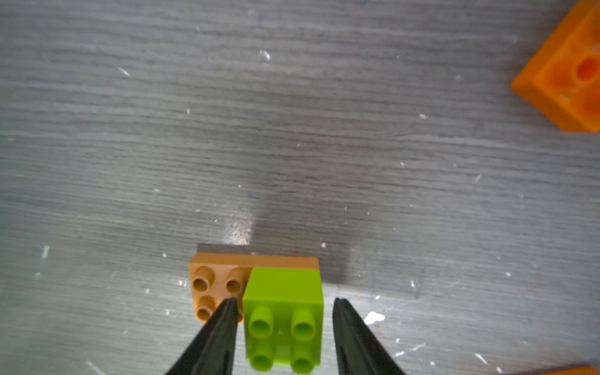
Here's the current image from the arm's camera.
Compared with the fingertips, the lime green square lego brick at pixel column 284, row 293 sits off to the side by 4 mm to the left.
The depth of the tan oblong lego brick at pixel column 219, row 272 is 100 mm.
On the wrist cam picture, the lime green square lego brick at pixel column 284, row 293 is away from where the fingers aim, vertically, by 12 mm up.
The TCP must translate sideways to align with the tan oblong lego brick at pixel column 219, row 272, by 35 mm to the left.
